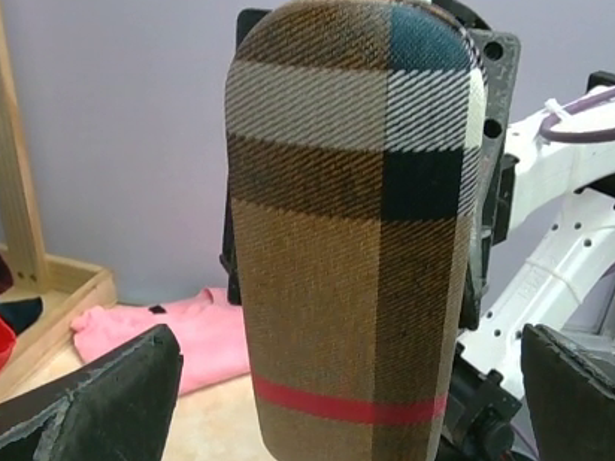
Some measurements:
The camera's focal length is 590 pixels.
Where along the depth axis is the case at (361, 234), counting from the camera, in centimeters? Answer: ~13.6 cm.
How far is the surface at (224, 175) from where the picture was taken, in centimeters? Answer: ~80.7 cm.
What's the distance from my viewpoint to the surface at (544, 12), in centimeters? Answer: ~65.9 cm.
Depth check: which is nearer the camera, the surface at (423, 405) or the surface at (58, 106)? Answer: The surface at (423, 405).
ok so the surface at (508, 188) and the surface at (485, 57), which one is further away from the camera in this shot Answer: The surface at (508, 188).
